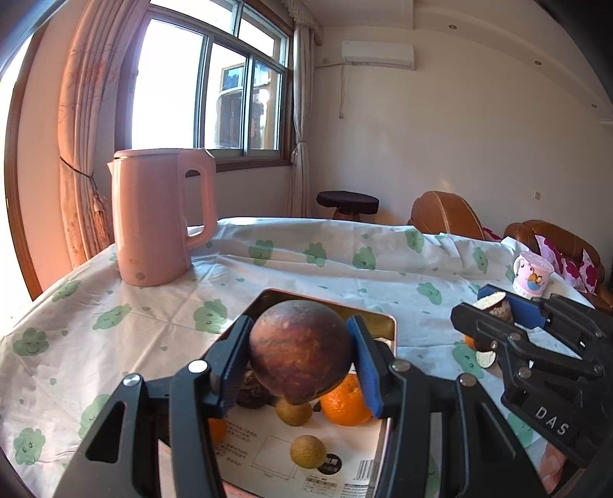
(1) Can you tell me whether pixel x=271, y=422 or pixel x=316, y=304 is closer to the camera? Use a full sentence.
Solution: Depth-wise, of pixel x=271, y=422 and pixel x=316, y=304, the nearer is pixel x=316, y=304.
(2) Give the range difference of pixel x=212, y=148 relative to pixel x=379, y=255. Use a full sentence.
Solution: Pixel x=212, y=148 is farther from the camera than pixel x=379, y=255 by 96.9 centimeters.
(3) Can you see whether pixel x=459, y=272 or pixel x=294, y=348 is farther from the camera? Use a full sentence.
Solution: Between pixel x=459, y=272 and pixel x=294, y=348, the one lying at greater depth is pixel x=459, y=272.
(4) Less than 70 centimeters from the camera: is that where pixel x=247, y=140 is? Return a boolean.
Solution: false
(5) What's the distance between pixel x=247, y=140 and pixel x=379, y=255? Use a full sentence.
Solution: The segment joining pixel x=247, y=140 and pixel x=379, y=255 has a length of 165.4 centimeters.
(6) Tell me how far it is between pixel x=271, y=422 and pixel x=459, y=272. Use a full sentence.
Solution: As the crow flies, pixel x=271, y=422 to pixel x=459, y=272 is 44.3 centimeters.
